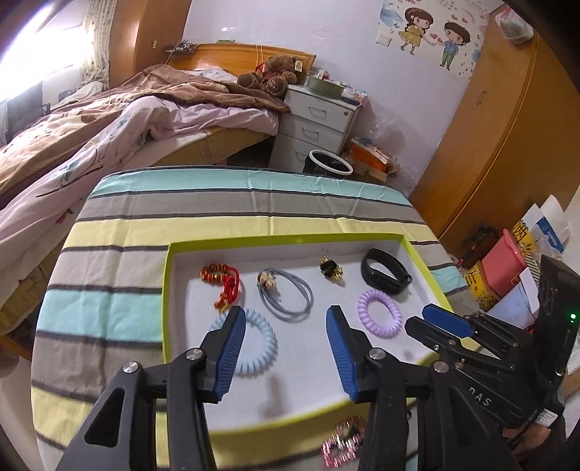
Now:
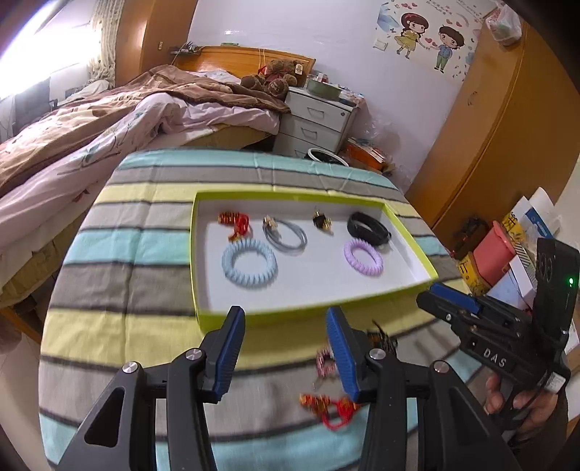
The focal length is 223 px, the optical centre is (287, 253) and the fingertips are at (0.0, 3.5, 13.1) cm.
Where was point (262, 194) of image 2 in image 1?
[257, 239]
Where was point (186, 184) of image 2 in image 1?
[164, 220]
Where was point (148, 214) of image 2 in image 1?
[118, 266]
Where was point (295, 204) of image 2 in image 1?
[298, 247]
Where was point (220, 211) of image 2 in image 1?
[203, 263]
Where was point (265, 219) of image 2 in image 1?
[261, 276]
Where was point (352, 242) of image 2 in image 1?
[367, 295]
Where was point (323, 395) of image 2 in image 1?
out of view
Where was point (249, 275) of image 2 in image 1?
[241, 363]
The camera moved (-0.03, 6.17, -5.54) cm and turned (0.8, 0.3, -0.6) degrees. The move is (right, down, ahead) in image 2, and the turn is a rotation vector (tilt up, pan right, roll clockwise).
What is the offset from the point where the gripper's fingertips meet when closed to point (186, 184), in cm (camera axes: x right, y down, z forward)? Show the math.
Same point in image 1: (164, 220)
Lens distortion: too large to triangulate
Estimated depth ≈ 28.5 cm
Right of the camera ≈ -14.5 cm
Down from the camera ≈ -9.9 cm
From the fingertips = (right, down, depth) - fingertips = (-14.5, -9.9, 28.5) - (0.0, 3.5, 13.1) = (-14.5, -13.4, 15.4) cm
Between the fingers? no
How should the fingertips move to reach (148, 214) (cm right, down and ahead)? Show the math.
Same point in image 1: (118, 266)
Lens distortion: too large to triangulate
Estimated depth ≈ 22.8 cm
Right of the camera ≈ -16.8 cm
Down from the camera ≈ -4.8 cm
From the fingertips = (right, down, depth) - fingertips = (-16.8, -4.8, 22.8) - (0.0, 3.5, 13.1) = (-16.8, -8.3, 9.7) cm
Between the fingers? no
